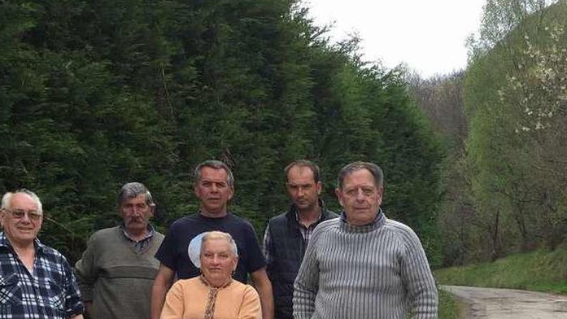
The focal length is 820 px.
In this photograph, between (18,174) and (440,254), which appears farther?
(440,254)

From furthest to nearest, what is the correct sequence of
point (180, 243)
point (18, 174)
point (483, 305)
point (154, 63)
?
point (483, 305), point (154, 63), point (18, 174), point (180, 243)

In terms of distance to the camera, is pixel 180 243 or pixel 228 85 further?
pixel 228 85

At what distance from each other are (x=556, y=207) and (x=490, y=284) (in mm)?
3974

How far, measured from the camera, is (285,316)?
4.76 meters

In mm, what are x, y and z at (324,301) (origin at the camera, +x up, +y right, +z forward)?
(-650, 186, 3773)

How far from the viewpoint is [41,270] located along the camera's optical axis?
12.5ft

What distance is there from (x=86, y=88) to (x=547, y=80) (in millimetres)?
14672

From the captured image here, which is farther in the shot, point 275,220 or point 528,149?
point 528,149

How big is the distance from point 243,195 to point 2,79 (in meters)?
3.90

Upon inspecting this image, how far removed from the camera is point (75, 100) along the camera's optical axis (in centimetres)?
616

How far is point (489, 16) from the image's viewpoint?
121 feet

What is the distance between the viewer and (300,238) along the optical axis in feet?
15.6

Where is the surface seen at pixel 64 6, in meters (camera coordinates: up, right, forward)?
(1.20, -1.72, 6.37)

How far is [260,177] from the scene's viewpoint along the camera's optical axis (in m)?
9.21

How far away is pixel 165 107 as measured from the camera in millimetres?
7799

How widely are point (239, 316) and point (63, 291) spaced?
858 millimetres

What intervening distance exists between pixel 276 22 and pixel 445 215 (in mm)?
31955

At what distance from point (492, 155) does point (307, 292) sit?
106 ft

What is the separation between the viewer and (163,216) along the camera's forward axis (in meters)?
7.27

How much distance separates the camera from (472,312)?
17741 mm

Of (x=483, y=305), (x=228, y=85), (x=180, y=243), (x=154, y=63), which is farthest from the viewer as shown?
(x=483, y=305)

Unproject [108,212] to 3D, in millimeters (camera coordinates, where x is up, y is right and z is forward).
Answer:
(-421, -1383, 6450)
